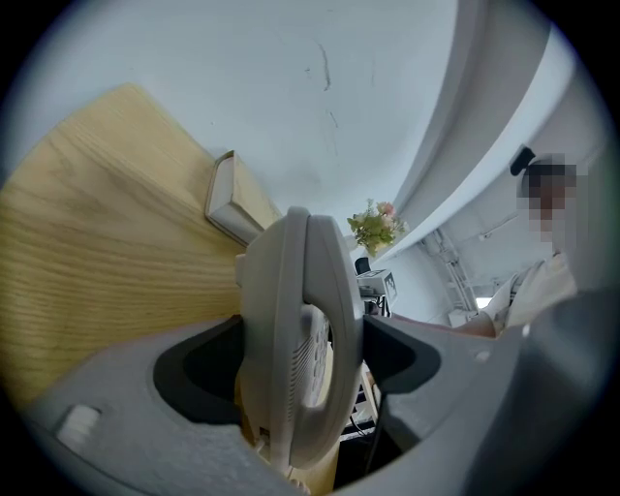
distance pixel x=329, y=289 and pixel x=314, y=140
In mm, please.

330

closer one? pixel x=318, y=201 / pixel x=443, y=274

pixel x=318, y=201

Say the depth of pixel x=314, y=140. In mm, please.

279

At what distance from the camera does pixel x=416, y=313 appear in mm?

2623

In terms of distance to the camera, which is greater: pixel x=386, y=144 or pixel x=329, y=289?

pixel x=386, y=144

